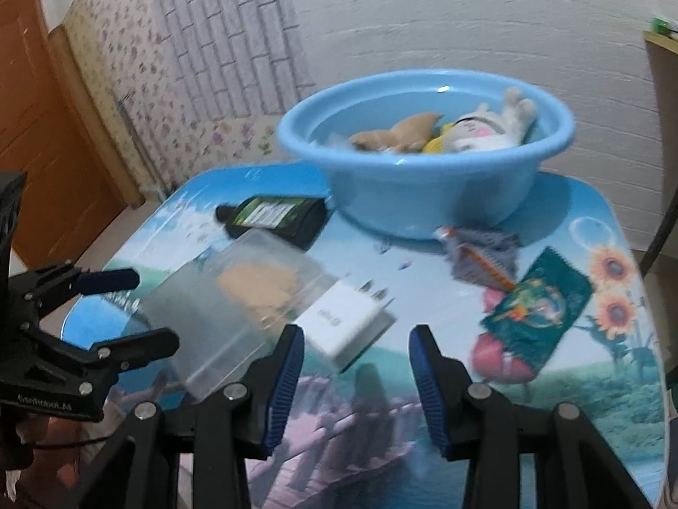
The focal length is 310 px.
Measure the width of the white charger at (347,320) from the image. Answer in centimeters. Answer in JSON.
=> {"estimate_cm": 4.5}
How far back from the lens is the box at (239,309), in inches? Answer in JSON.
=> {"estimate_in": 7.7}
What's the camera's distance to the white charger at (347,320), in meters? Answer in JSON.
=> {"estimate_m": 0.176}
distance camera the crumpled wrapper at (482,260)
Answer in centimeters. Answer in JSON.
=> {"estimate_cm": 19.1}
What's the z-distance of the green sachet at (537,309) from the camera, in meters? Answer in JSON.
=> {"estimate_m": 0.172}
